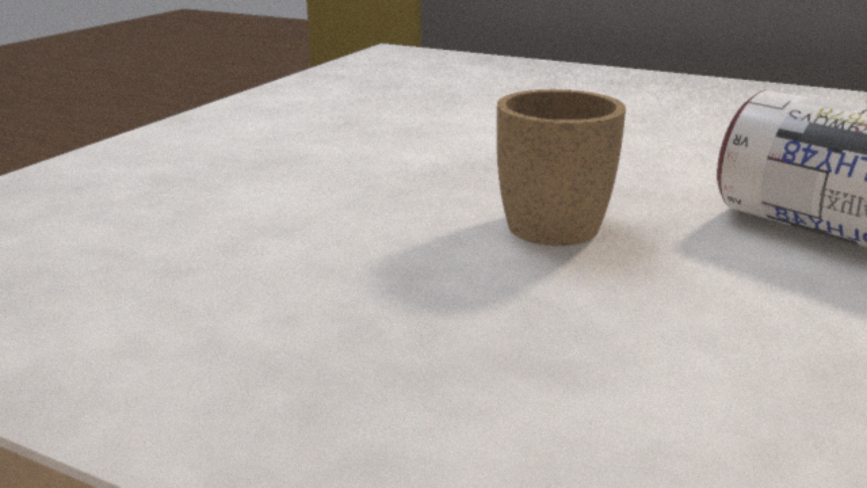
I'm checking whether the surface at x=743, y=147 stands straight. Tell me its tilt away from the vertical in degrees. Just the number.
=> 20
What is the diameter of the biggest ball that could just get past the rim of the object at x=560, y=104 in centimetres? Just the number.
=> 5.5
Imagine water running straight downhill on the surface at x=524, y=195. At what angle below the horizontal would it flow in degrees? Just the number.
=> 82
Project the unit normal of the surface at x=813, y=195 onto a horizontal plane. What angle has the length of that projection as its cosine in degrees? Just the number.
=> 7
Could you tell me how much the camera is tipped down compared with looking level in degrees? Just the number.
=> 25
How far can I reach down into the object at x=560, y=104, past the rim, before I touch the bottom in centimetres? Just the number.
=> 6.4
